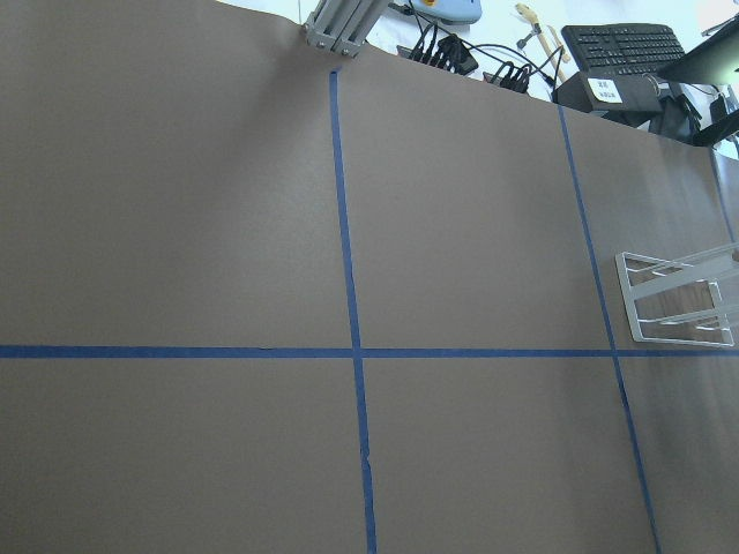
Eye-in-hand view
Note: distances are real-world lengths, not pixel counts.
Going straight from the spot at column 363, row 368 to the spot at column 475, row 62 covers 63.1 cm.
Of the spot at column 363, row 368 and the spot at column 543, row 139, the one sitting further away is the spot at column 543, row 139.
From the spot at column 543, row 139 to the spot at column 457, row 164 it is 18.7 cm.
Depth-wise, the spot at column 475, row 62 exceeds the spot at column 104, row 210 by 45.3 cm.
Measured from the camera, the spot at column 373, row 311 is 57.1 cm away.
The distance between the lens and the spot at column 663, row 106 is 113.2 cm.
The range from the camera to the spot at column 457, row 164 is 70.2 cm.
